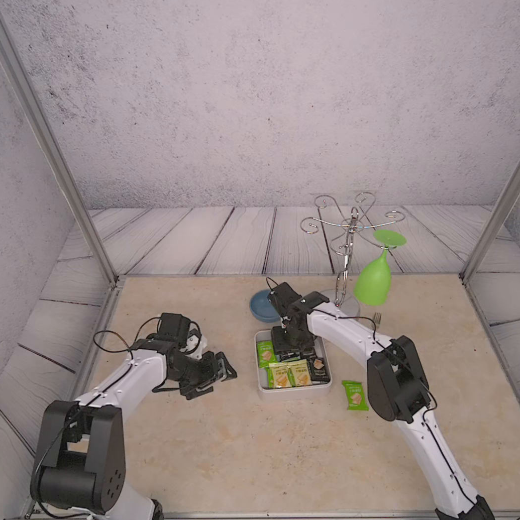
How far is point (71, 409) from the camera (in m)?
0.47
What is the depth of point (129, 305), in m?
1.17
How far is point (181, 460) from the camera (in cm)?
86.0
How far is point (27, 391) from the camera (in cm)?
84.5
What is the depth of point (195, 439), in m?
0.89
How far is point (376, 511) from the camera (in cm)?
79.6
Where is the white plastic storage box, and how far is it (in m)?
(322, 391), 0.955 m
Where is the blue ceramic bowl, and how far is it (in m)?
(262, 306), 1.136 m
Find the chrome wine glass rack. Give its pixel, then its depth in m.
(349, 226), 0.905 m
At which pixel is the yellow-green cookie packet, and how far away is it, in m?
(281, 378), 0.959 m
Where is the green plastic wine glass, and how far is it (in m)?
(372, 288), 0.905 m
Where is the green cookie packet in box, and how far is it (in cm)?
(266, 351), 101.2 cm
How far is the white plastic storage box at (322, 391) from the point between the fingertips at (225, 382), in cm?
24.9
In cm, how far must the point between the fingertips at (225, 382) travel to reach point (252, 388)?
10.4
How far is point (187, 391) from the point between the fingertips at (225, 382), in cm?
10.8
